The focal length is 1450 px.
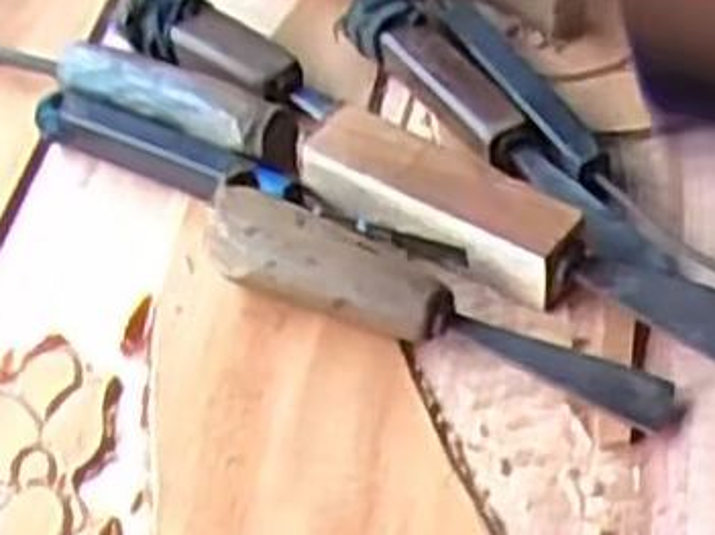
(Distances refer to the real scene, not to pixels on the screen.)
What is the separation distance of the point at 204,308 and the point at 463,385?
116mm

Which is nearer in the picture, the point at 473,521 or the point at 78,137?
the point at 473,521

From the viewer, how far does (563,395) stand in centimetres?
54.8

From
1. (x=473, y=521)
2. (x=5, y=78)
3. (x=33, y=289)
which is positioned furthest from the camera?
(x=5, y=78)

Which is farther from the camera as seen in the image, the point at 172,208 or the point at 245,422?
the point at 172,208

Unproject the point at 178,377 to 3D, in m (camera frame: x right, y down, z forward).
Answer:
(-0.072, 0.044, 0.584)

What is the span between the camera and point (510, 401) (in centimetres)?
55.8

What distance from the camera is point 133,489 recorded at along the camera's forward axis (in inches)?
21.74

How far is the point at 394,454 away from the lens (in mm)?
536

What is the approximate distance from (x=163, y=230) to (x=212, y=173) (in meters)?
0.033

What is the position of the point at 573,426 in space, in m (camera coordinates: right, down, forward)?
(0.082, 0.060, 0.542)

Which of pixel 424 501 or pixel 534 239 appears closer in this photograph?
pixel 424 501

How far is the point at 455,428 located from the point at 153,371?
0.415ft

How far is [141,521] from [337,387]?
92mm

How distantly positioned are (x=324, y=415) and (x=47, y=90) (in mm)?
238

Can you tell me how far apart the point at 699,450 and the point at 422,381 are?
111 mm

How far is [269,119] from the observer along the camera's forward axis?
648 millimetres

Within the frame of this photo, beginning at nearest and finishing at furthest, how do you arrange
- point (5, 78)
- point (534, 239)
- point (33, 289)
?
point (534, 239) → point (33, 289) → point (5, 78)

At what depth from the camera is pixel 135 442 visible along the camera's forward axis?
566 millimetres

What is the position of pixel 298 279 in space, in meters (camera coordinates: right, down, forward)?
(-0.023, 0.005, 0.578)

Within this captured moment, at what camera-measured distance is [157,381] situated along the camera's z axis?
0.585 m

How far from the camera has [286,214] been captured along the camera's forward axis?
584mm

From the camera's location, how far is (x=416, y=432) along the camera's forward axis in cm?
54.8
